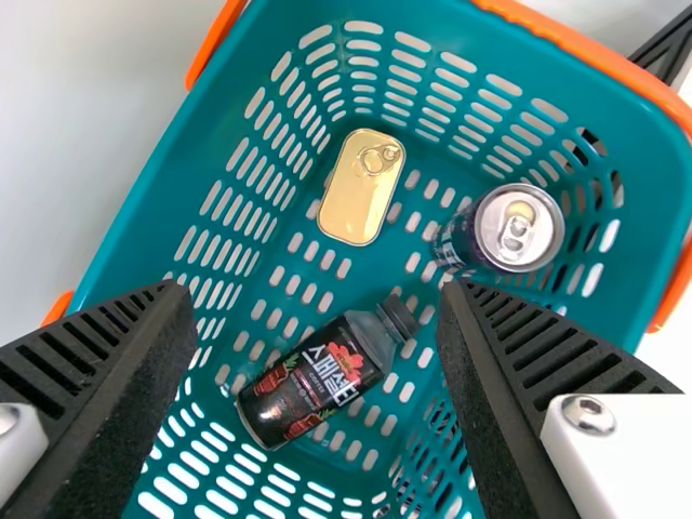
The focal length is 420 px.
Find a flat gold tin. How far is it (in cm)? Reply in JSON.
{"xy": [362, 186], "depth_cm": 36.6}
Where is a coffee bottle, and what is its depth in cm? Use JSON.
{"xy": [316, 378], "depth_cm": 33.7}
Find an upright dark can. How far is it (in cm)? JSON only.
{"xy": [517, 229], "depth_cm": 25.7}
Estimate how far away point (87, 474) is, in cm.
6.6
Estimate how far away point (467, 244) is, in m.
0.272
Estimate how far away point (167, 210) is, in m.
0.237
